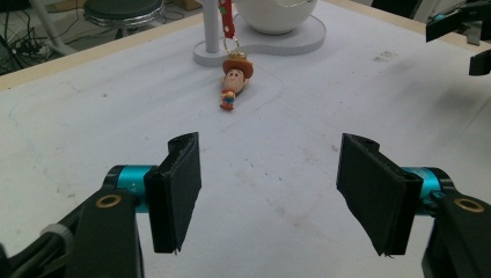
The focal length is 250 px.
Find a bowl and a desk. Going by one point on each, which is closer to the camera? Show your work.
Bowl: at (275, 14), depth ≈ 36.8 cm
Desk: at (86, 126), depth ≈ 27.5 cm
Depths: 27.5 < 36.8
Closer to the camera: desk
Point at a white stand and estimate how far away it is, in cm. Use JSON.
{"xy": [272, 44], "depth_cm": 39.2}
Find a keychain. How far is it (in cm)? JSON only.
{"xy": [233, 81], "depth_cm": 30.8}
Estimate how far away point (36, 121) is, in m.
0.277
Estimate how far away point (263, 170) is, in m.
0.244
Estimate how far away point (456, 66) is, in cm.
39.7
